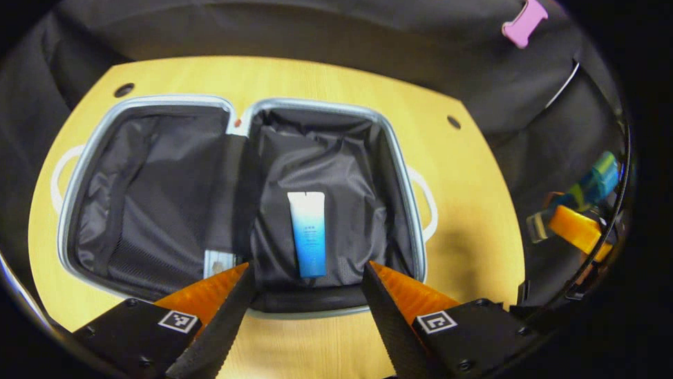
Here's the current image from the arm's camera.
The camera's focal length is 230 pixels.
Query: Give me the depth of the surface at (336, 205). (Unit: centimeters) Roughly is fine.
Result: 29
Query: Along the viewing direction, how far away is the surface at (297, 207) in centimeters? Roughly is fine.
Result: 27
Query: how far the surface at (297, 207) from the surface at (336, 205)
(Unit: centimeters) Roughly is fine.
Result: 5
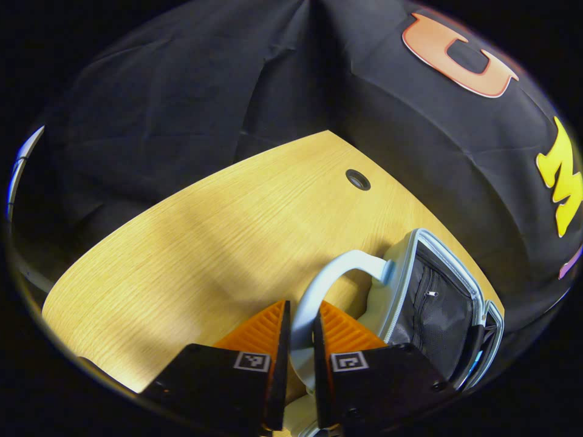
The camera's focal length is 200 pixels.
Query: Give me the depth of the surface at (204, 295). (Unit: centimeters) Roughly is fine.
Result: 12
Query: Along the viewing direction, how far away is the surface at (407, 139) in centimeters? Roughly is fine.
Result: 32
Query: how far the surface at (262, 357) from the surface at (288, 93)
(Unit: centimeters) Roughly is fine.
Result: 51
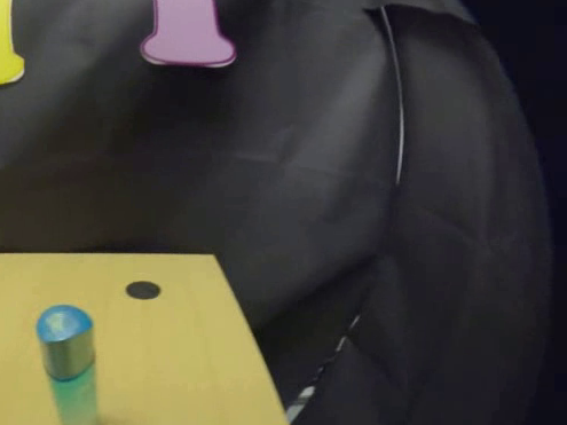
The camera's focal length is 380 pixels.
Query: Give me the depth of the surface at (347, 220). (Unit: centimeters) Roughly is fine.
Result: 89
Query: Along the viewing direction, how far away is the surface at (116, 119) in centimeters? Roughly is fine.
Result: 63
Query: how far the surface at (270, 157) from the surface at (83, 251)
(Unit: centimeters) Roughly is fine.
Result: 44
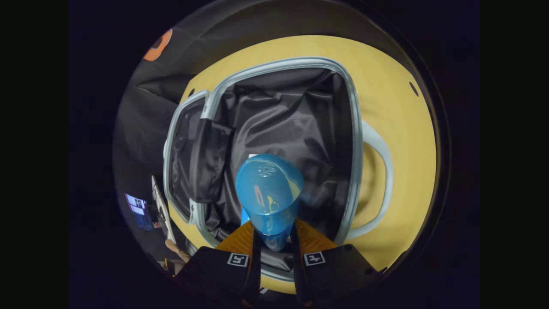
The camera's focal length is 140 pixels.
Query: Give me the depth of the surface at (287, 98). (Unit: centimeters) Roughly is fine.
Result: 20
Query: Along the viewing direction, how far away is the surface at (286, 129) in centimeters? Roughly is fine.
Result: 21
Query: how far the surface at (305, 124) from the surface at (287, 98)
(Unit: centimeters) Roughly is fine.
Result: 6
